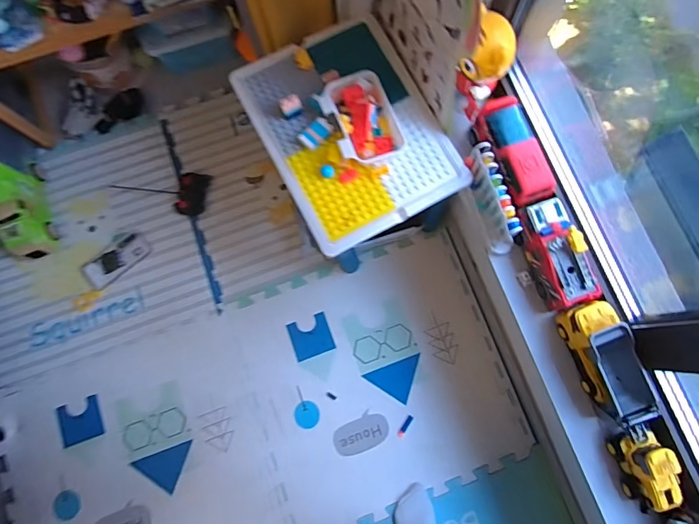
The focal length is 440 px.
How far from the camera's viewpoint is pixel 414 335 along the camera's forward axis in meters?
1.077

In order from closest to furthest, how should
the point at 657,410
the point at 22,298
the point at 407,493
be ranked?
1. the point at 657,410
2. the point at 407,493
3. the point at 22,298

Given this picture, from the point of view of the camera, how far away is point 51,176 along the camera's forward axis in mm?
1192

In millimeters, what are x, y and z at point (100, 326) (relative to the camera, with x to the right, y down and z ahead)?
(-605, 157, 1144)

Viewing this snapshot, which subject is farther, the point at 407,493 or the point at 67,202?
the point at 67,202

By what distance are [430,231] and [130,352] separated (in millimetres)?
787

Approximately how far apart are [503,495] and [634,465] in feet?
1.287

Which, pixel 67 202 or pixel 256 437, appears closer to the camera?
pixel 256 437

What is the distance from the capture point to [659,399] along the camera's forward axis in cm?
67.8

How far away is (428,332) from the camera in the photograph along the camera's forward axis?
107.6 cm

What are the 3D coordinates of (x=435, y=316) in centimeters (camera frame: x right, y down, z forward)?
(21.6, 13.6, 108.3)

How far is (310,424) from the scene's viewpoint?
1062mm

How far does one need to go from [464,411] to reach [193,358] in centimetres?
65.7

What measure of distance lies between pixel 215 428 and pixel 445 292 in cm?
63.0

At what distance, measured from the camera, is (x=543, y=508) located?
969 mm

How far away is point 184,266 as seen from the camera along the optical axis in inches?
45.54

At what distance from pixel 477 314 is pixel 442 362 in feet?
0.473

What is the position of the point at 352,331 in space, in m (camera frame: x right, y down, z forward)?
(0.011, 0.170, 1.097)

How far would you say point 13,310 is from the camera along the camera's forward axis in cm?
115.9

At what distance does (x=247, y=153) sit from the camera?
1194mm

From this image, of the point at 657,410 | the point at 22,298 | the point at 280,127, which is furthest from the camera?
the point at 22,298

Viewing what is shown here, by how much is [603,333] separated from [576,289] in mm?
81

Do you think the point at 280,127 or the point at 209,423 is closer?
the point at 280,127
